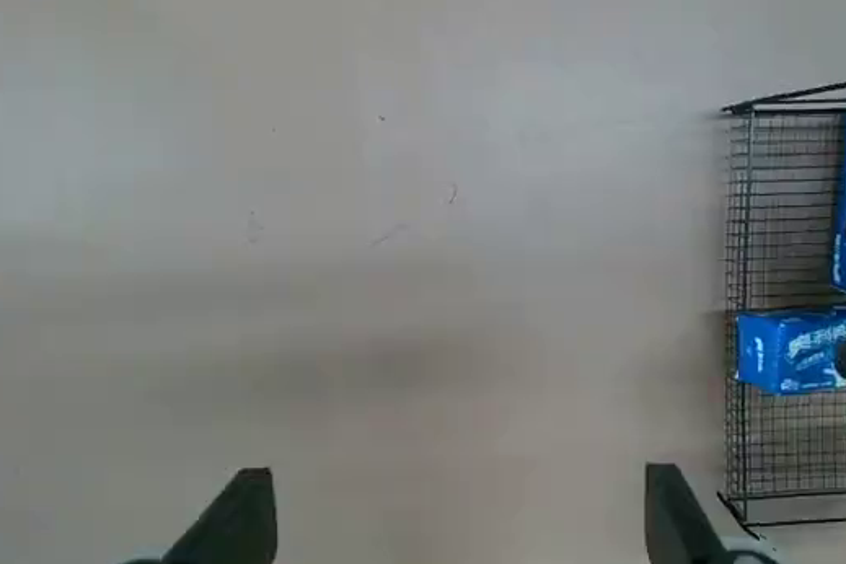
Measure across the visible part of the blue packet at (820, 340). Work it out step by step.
Physical size ≈ 6.9 cm
Edges: (818, 308), (824, 389)
Size in pixels = sqrt((824 - 818)^2 + (389 - 308)^2) = 81 px
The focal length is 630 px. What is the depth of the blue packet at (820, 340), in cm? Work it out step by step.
Depth = focal length * physical size / size in pixels = 630 * 6.9 / 81 = 53.7 cm
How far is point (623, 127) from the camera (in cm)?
60.3
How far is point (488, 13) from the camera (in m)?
0.59
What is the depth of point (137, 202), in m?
0.60
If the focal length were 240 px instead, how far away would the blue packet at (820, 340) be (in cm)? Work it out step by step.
Depth = focal length * physical size / size in pixels = 240 * 6.9 / 81 = 20.4 cm
